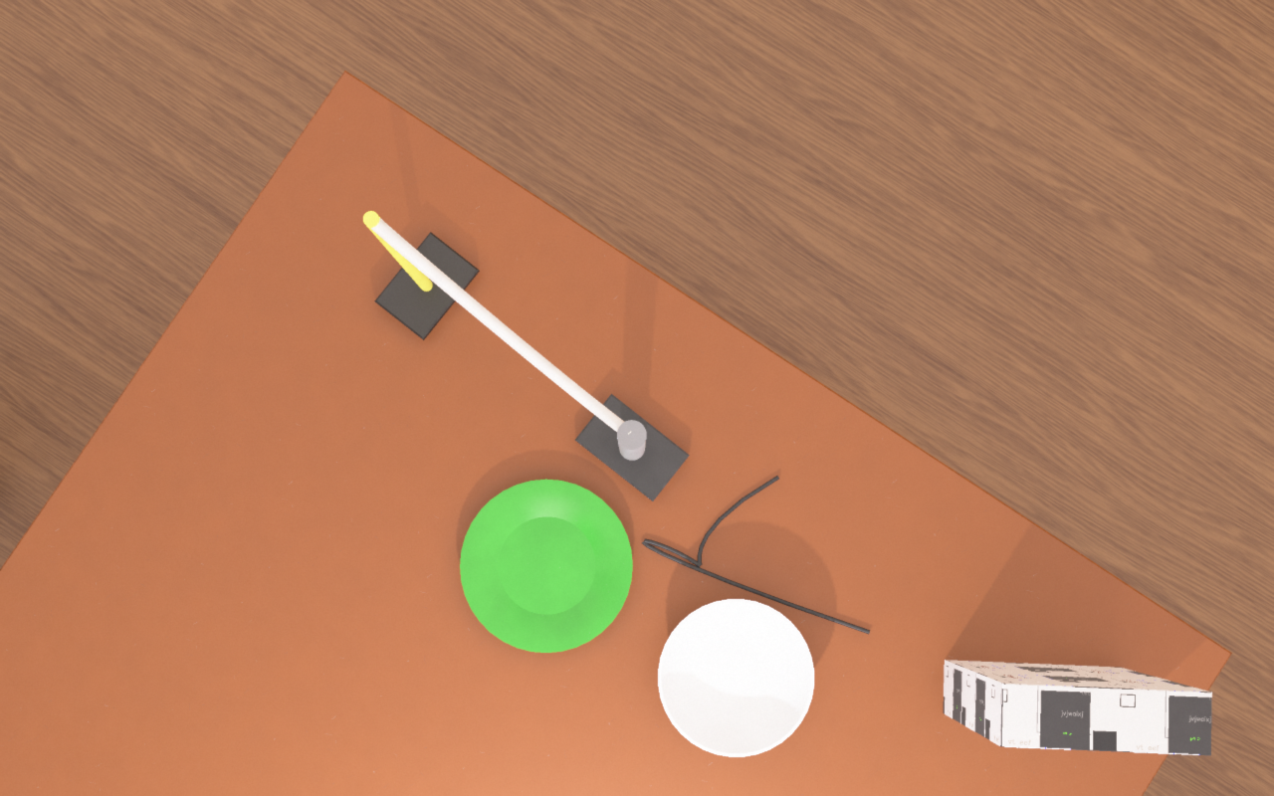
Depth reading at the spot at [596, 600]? 182 cm.
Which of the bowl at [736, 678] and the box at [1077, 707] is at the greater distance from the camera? The bowl.
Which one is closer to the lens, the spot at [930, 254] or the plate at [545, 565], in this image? The plate at [545, 565].
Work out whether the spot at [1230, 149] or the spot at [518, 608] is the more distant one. The spot at [1230, 149].
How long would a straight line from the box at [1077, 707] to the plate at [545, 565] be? 59 cm.
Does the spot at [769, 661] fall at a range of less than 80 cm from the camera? No.
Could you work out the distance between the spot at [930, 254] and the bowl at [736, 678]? 116 cm.
